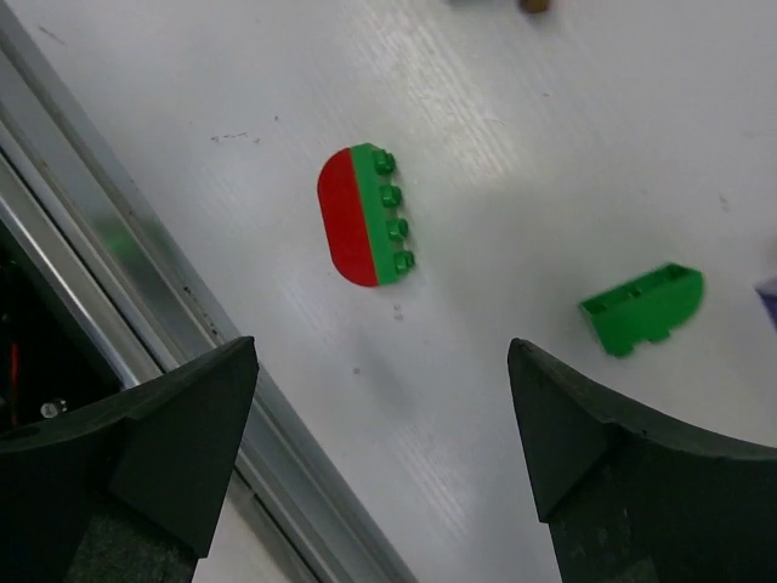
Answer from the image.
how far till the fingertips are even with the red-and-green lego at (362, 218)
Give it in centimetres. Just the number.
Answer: 8
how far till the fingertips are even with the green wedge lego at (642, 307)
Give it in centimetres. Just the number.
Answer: 4
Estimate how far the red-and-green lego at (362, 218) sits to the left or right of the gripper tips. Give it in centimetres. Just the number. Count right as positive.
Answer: -1
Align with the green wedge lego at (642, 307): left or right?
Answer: right
